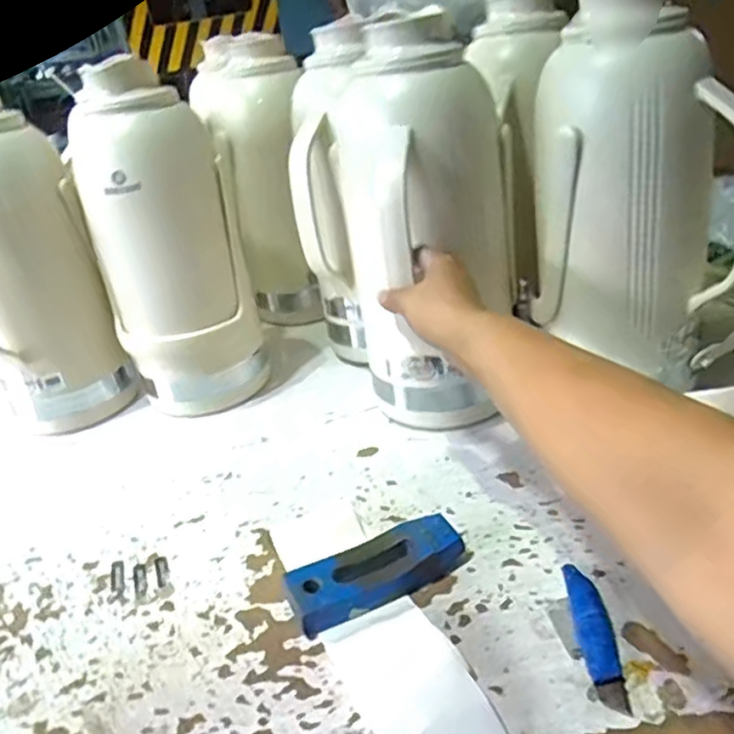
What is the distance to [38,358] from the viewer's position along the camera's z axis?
0.760 m

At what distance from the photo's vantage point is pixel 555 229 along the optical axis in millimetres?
612

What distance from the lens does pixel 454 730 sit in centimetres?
39.0

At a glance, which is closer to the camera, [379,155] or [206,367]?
[379,155]

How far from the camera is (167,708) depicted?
0.450 meters

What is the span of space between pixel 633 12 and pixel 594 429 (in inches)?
14.59

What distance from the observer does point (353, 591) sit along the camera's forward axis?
0.493 meters

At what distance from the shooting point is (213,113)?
0.918 metres

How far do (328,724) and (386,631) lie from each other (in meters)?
0.073

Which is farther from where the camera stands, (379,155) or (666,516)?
(379,155)

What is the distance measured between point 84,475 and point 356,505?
1.016 ft

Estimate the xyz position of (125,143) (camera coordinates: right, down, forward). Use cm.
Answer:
(-24.9, -23.1, 69.1)

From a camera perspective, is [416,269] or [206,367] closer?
[416,269]

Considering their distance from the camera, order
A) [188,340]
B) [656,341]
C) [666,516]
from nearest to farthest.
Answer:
[666,516] < [656,341] < [188,340]

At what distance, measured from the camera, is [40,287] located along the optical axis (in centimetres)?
74.4

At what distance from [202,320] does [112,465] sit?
0.186 m

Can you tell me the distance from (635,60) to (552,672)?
45.4 cm

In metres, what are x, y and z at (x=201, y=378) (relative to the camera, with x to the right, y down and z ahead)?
(-0.195, 0.014, 0.792)

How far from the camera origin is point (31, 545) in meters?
0.622

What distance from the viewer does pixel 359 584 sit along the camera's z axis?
0.497 m

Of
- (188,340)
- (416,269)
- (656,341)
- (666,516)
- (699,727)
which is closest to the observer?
(666,516)

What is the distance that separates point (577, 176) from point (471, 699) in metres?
0.417

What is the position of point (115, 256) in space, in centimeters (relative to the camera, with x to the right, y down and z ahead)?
(-27.4, -12.0, 72.9)
